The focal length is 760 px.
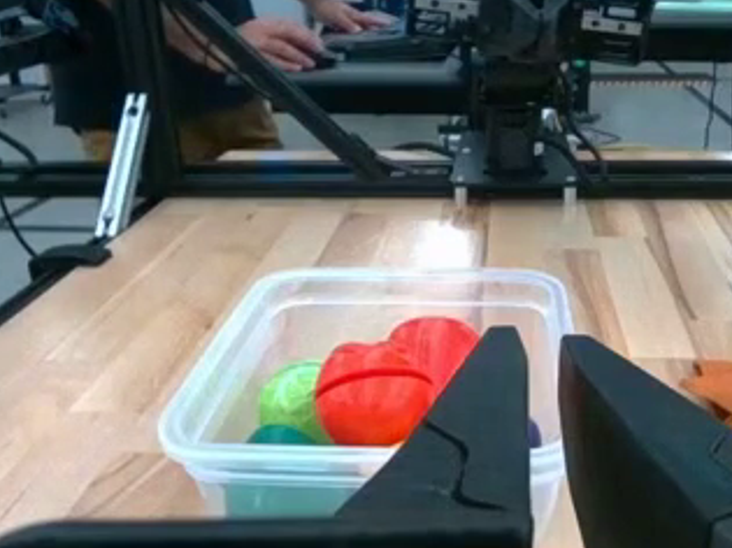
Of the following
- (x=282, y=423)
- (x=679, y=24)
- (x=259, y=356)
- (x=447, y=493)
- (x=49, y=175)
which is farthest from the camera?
(x=679, y=24)

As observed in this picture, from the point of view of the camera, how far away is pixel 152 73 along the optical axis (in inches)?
30.22

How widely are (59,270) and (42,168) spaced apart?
10.62 inches

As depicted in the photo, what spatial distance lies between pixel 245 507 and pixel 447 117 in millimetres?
853

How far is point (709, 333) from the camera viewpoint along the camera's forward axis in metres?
0.47

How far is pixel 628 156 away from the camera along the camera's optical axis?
822mm

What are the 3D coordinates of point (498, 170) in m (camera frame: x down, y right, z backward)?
(-0.105, 0.135, -0.751)

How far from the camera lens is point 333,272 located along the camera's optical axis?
0.43 m

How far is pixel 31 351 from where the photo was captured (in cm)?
52.1

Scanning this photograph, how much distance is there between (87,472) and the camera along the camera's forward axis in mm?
400

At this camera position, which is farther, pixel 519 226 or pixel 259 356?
pixel 519 226

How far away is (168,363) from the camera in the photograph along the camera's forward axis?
0.49 metres

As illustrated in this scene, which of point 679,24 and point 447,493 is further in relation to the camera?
point 679,24

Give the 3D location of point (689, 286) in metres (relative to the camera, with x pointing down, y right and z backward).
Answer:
(0.010, 0.242, -0.541)

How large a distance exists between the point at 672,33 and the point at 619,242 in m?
0.53

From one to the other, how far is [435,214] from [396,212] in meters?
0.04

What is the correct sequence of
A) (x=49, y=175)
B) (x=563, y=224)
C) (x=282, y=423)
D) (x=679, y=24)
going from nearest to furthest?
(x=282, y=423) < (x=563, y=224) < (x=49, y=175) < (x=679, y=24)

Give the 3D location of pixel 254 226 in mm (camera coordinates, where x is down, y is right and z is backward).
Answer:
(-45, -100, -715)

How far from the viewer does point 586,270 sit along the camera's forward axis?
22.82 inches

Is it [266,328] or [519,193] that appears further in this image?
[519,193]

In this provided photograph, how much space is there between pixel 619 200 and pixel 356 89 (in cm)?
49.7

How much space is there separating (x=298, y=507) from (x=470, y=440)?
0.789 feet

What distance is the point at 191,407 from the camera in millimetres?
321
